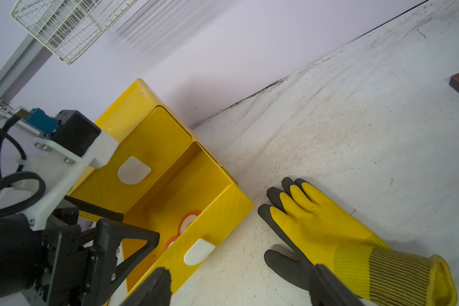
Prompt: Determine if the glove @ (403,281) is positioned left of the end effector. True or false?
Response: false

